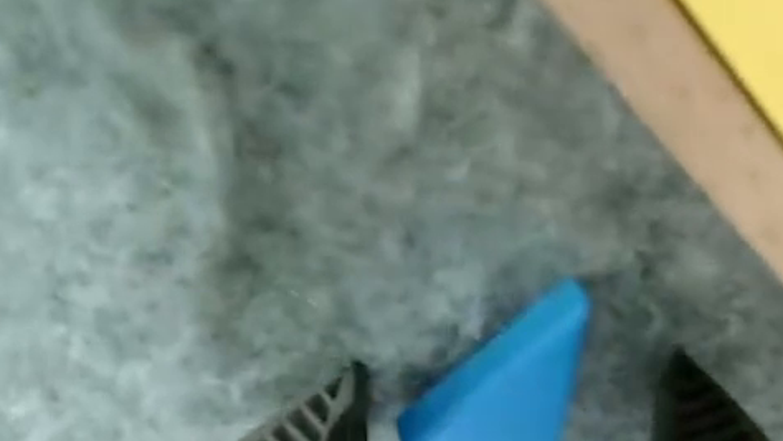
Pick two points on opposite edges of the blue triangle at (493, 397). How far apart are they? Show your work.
Actual size ≈ 2.1 cm
Endpoints: (434, 384), (567, 413)
Size in pixels = √((567 - 434)² + (413 - 384)²) = 136 px
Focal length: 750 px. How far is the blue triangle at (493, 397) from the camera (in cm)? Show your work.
Distance from the camera = focal length · actual size / size in pixels = 750 · 2.1 / 136 = 11.6 cm
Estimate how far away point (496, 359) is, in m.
0.113
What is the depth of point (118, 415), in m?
0.122
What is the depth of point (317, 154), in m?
0.099
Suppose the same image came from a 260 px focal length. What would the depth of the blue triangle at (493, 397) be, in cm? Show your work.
Distance from the camera = focal length · actual size / size in pixels = 260 · 2.1 / 136 = 4.0 cm
